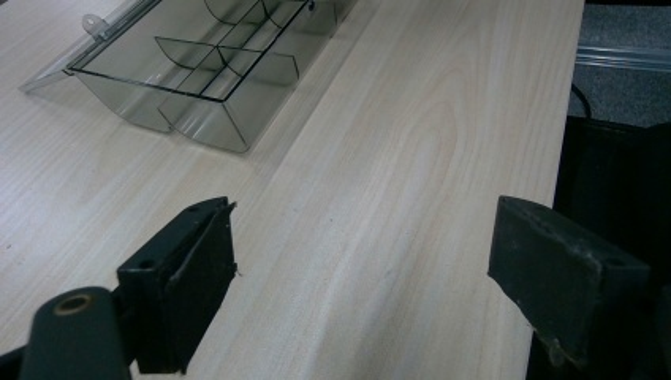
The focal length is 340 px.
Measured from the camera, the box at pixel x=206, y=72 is 25.2 centimetres away.
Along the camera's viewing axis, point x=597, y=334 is 6.5 centimetres out.
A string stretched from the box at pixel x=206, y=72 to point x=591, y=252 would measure 25.6 centimetres.
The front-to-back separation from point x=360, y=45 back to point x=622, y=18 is 81.6 centimetres.
